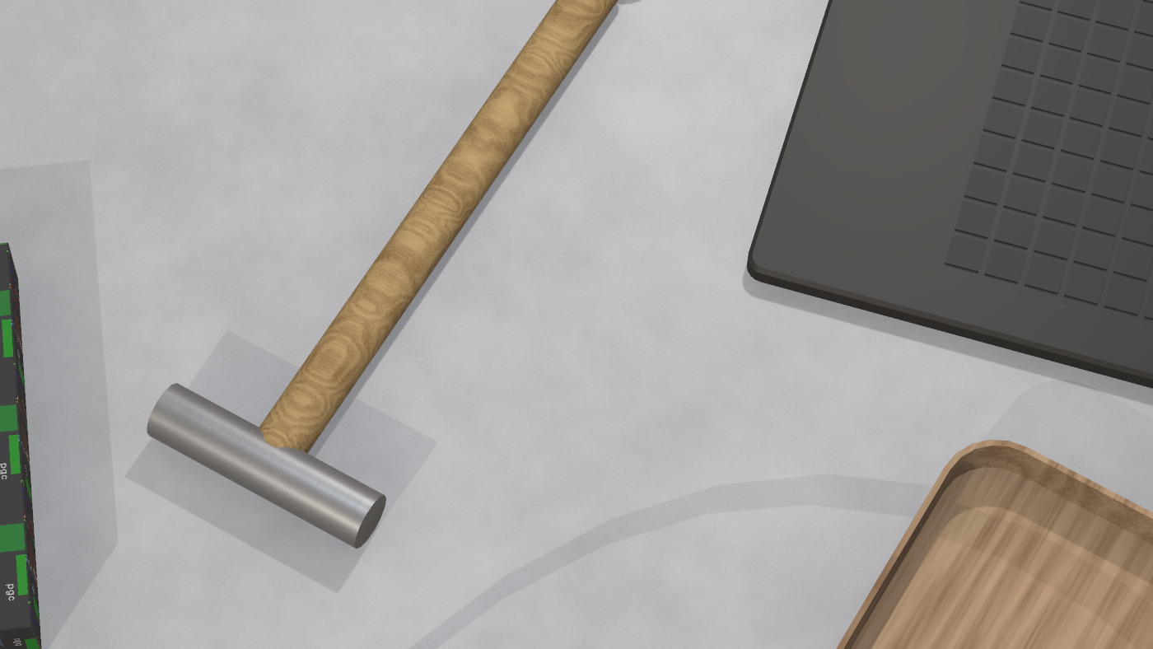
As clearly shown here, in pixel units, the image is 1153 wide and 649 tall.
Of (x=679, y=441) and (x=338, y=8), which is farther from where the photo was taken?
(x=338, y=8)

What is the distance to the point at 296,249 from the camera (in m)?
1.56

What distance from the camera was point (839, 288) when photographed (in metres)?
1.54

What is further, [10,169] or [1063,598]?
[10,169]

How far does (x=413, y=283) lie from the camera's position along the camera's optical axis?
153.0 centimetres

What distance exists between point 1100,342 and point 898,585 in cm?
15.3

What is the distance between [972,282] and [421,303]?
25.6cm

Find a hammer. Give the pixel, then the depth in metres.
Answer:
(375, 306), 1.518 metres

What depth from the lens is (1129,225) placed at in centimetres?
155.8

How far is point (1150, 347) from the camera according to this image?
1530 millimetres

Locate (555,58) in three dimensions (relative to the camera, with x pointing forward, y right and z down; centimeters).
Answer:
(158.3, -1.0, -12.7)

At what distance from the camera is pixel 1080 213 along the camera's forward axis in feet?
5.12

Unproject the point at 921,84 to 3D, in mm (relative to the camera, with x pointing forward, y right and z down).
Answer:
(1594, 166, -115)

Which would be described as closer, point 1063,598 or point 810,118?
point 1063,598

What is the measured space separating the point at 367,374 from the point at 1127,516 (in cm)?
35.1

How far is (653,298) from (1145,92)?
260 millimetres

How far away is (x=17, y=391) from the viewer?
1484 millimetres

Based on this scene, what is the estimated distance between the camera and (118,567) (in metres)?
1.48
